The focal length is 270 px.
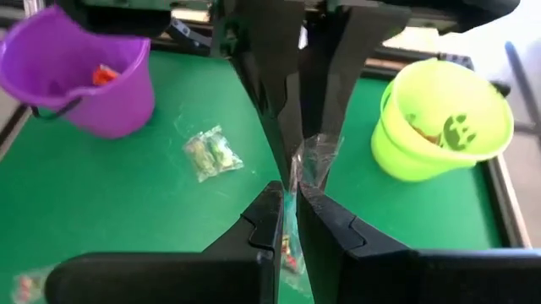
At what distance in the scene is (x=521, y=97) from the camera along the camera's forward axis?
163.7cm

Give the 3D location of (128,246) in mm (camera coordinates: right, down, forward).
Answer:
(-179, 120, 343)

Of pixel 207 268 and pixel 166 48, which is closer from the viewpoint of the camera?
pixel 207 268

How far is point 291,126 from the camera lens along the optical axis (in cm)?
11.3

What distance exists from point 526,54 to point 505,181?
2.106 m

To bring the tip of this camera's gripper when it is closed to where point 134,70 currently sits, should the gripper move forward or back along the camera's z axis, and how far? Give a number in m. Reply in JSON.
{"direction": "forward", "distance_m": 0.203}

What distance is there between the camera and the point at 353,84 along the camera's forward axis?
11.5cm

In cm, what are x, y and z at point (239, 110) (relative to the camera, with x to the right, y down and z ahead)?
(-5.0, -6.7, 45.1)

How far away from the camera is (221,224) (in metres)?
0.364

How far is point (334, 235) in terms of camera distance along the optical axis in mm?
65

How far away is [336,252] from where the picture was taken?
0.062 meters

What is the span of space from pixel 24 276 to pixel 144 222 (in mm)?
141

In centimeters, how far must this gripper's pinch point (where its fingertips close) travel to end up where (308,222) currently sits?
2.4

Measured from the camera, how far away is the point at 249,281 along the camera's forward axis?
0.036 m

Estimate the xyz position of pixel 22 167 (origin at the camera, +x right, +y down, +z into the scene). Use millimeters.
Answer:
(-348, 23, 382)

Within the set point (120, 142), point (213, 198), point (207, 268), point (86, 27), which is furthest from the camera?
point (120, 142)

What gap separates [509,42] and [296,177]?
8.360 feet

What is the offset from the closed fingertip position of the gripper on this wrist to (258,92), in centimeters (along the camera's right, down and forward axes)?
(-1.6, -4.6, 1.8)

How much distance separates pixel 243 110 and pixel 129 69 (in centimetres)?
18.5

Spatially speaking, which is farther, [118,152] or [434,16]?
[118,152]

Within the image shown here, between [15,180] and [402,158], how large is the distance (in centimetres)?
52.3

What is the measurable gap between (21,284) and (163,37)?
0.413 metres

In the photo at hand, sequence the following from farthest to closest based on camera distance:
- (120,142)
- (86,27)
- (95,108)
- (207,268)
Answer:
(120,142), (95,108), (86,27), (207,268)

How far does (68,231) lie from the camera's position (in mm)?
346

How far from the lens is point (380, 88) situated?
0.493m

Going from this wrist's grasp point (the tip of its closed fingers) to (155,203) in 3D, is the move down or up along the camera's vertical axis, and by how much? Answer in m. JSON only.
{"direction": "down", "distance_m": 0.053}

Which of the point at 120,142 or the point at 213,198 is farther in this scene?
the point at 120,142
